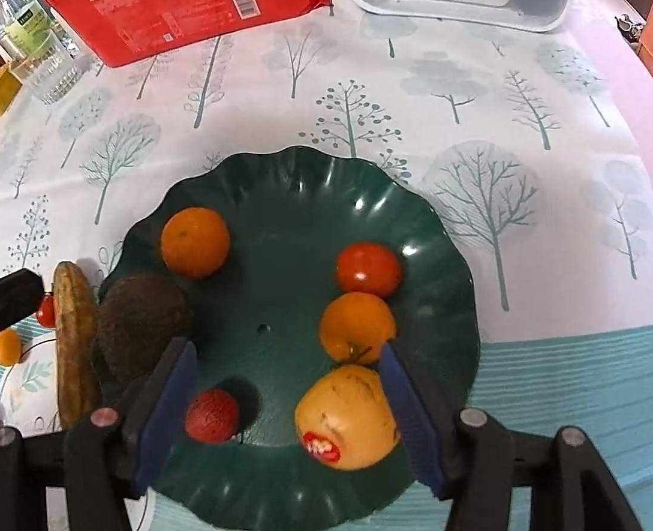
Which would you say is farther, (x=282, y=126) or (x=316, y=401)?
(x=282, y=126)

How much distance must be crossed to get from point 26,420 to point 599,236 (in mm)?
487

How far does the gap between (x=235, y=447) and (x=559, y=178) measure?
29.2 centimetres

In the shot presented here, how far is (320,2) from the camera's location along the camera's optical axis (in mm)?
342

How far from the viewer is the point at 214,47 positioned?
1.116 feet

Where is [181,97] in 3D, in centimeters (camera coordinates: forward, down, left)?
(31.6, -16.7, 14.2)

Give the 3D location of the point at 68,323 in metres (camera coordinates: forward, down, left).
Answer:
(0.211, 0.044, 0.181)

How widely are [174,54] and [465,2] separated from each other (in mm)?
334

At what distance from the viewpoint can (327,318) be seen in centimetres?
19.2

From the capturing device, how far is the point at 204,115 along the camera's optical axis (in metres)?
0.300

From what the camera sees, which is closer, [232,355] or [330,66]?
[232,355]

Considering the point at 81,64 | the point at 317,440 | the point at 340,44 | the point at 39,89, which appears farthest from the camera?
the point at 81,64

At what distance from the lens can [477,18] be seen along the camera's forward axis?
0.301m

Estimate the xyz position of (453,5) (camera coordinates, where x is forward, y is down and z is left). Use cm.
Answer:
(29.7, -26.9, -14.2)

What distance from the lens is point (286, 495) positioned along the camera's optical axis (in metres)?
0.174

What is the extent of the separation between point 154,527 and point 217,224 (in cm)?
21.6

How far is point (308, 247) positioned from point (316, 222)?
0.018 metres

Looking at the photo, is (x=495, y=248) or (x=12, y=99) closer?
(x=495, y=248)

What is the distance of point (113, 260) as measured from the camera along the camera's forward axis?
260mm

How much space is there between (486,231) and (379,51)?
19.8cm

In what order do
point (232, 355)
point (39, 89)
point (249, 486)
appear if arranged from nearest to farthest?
point (249, 486)
point (232, 355)
point (39, 89)

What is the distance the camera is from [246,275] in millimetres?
232

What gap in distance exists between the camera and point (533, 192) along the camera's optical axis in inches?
9.21
